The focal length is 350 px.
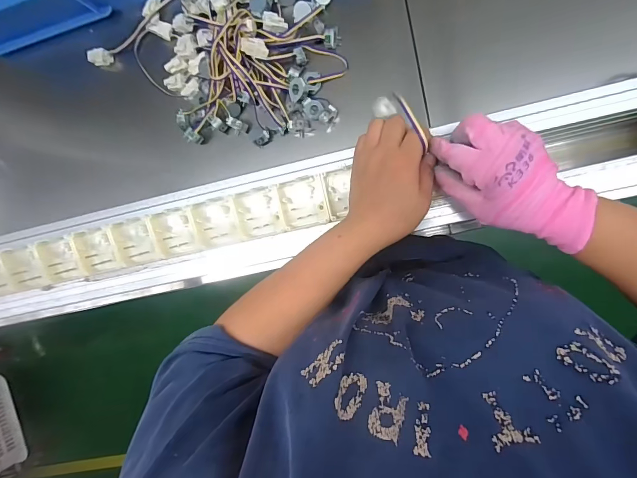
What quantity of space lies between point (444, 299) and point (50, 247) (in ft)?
1.48

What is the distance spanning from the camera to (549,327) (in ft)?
0.71

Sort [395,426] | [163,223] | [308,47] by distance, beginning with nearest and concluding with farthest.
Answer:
[395,426], [163,223], [308,47]

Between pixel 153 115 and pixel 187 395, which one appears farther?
pixel 153 115

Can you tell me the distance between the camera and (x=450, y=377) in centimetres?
21.5

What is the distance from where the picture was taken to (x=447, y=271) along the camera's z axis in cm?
33.3

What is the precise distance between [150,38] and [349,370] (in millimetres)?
572

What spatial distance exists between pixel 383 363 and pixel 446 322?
0.06 m

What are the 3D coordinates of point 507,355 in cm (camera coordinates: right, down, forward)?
(12.2, 7.5, 21.2)

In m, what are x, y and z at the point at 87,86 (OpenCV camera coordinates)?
(-0.453, -0.299, 0.773)

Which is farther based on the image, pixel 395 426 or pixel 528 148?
pixel 528 148

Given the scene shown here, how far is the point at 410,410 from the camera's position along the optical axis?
0.671 feet

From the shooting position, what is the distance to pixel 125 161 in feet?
2.95

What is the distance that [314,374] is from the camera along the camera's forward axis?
0.734 ft

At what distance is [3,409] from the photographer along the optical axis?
4.917 feet

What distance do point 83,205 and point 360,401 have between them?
2.901ft

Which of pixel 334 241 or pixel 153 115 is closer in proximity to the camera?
pixel 334 241

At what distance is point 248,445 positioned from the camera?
20.5 centimetres

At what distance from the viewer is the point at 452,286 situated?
0.30 metres

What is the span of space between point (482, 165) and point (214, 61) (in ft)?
1.20

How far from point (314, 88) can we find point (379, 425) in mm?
436

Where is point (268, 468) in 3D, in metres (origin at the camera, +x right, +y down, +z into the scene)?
(-0.026, 0.125, 0.187)

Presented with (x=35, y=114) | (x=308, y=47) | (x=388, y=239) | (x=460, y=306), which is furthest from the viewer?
(x=35, y=114)
